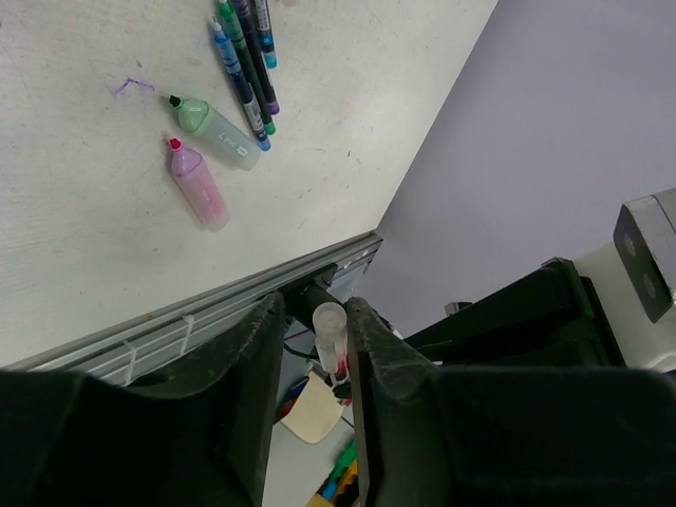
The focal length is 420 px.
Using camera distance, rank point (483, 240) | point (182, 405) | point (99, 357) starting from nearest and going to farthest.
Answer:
point (182, 405) < point (99, 357) < point (483, 240)

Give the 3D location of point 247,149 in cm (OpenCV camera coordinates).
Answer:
(-6.2, -8.2, 31.3)

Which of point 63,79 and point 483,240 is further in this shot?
point 483,240

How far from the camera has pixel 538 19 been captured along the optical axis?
0.65 meters

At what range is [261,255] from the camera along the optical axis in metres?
0.47

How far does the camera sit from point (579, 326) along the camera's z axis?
0.599ft

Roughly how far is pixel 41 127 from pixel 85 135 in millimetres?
22

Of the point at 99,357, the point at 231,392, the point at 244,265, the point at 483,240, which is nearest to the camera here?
the point at 231,392

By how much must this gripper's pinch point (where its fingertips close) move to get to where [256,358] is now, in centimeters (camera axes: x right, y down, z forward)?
(-1.1, 0.6, -5.8)

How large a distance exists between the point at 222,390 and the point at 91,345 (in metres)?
0.31

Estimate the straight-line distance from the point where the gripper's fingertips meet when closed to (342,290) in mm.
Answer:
715

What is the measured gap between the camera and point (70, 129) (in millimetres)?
208

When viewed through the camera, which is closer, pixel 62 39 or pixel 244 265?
pixel 62 39

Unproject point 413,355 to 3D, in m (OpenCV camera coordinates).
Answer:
(0.018, 0.021, 0.091)

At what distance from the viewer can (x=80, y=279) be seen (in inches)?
10.65

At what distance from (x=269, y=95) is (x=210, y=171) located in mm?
72

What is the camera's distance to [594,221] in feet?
2.22

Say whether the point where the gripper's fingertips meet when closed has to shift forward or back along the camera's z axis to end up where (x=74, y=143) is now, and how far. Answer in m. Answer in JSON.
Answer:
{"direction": "forward", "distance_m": 0.065}

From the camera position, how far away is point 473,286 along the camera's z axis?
0.80m

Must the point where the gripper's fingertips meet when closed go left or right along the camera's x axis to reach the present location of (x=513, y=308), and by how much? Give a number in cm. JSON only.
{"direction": "right", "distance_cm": 9.3}

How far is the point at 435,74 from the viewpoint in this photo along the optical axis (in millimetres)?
588

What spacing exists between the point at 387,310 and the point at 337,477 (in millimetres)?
2279

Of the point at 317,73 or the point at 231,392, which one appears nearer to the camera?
the point at 231,392

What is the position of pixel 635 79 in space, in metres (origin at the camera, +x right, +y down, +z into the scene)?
(0.453, -0.264, 0.609)

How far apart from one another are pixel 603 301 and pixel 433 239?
63.6 cm

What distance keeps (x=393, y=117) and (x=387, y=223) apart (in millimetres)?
328

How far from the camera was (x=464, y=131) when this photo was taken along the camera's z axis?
74.0 centimetres
